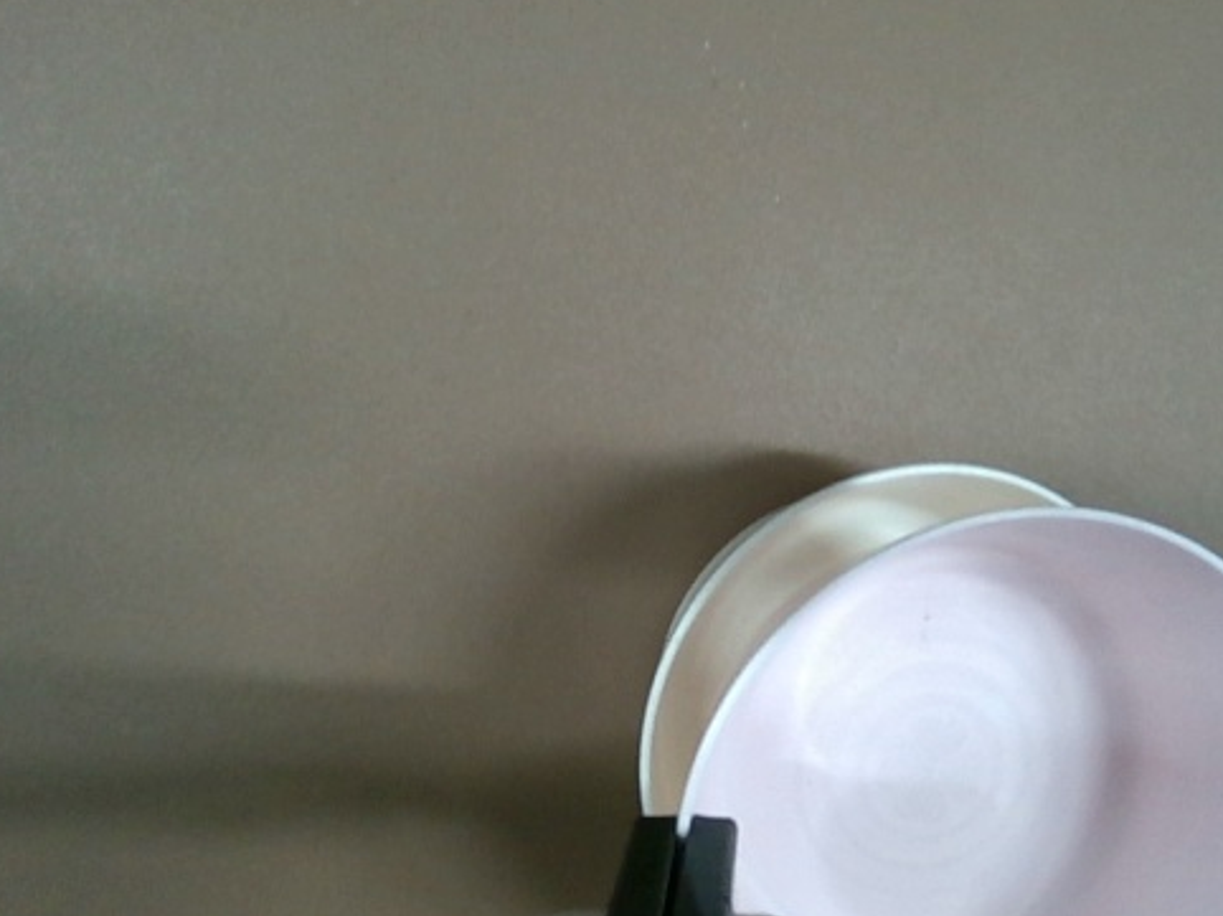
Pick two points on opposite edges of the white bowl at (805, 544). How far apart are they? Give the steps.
Real span ~ 9.6 cm
Edge pixels: (642, 724), (971, 465)
Span in pixels = sqrt((971 - 642)**2 + (724 - 465)**2) = 419 px
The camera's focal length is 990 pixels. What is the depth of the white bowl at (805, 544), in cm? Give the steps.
Depth = focal length * real span / span in pixels = 990 * 9.6 / 419 = 22.7 cm
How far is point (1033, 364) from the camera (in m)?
0.240
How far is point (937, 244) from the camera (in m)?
0.230
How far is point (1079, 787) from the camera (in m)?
0.202
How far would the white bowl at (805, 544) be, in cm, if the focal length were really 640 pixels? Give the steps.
Depth = focal length * real span / span in pixels = 640 * 9.6 / 419 = 14.7 cm
